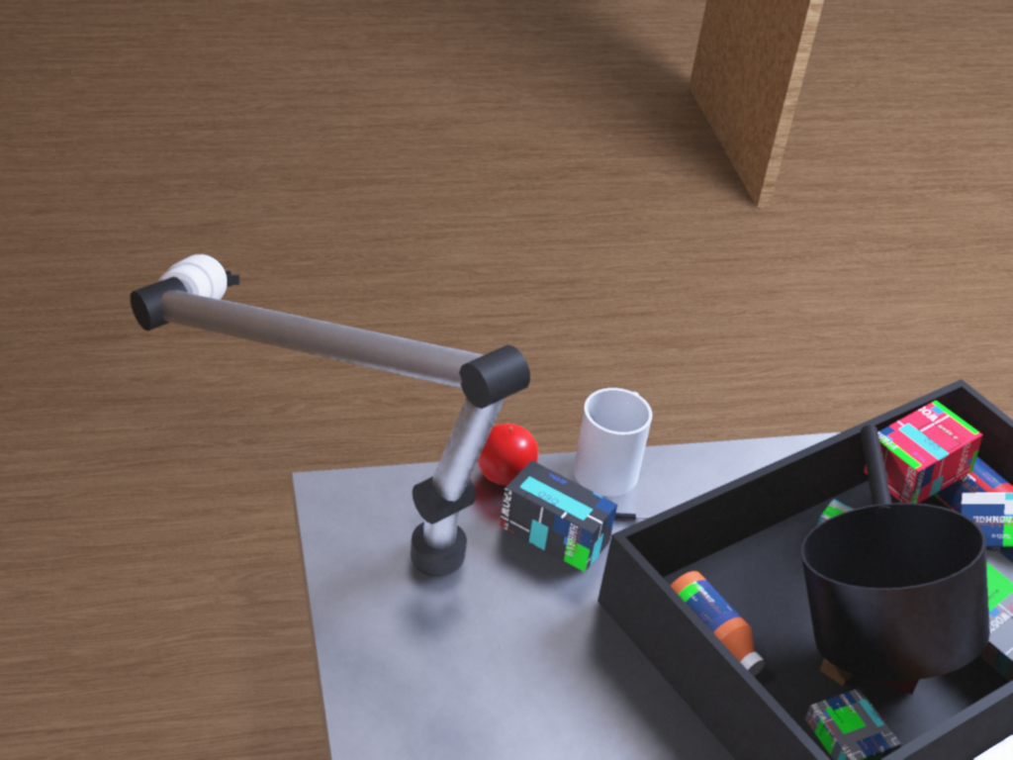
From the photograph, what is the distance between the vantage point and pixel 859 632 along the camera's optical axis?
5.227 feet

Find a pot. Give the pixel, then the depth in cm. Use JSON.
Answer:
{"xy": [896, 558], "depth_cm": 175.2}

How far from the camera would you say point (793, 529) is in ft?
6.309

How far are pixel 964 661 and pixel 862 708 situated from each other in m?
0.141

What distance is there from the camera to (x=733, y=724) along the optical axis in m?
1.628

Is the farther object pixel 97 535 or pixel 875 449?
pixel 97 535

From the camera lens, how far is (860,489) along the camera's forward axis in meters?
1.993

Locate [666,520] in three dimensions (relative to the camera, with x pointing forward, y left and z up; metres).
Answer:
(1.753, -0.190, -0.166)

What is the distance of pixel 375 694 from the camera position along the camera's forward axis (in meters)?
1.665

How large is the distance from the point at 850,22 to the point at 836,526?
309.3 cm

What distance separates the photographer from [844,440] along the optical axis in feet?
6.213

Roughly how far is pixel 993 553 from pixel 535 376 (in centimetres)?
141.2

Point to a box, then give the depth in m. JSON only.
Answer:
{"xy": [852, 727], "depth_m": 1.660}

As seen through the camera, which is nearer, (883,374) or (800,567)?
(800,567)

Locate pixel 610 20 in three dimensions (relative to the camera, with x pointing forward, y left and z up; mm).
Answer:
(4330, -306, 1056)

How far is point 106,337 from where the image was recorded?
3.047 metres

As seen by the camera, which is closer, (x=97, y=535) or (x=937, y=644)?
(x=937, y=644)

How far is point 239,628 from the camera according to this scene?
251.9 centimetres

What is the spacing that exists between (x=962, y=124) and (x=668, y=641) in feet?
9.204
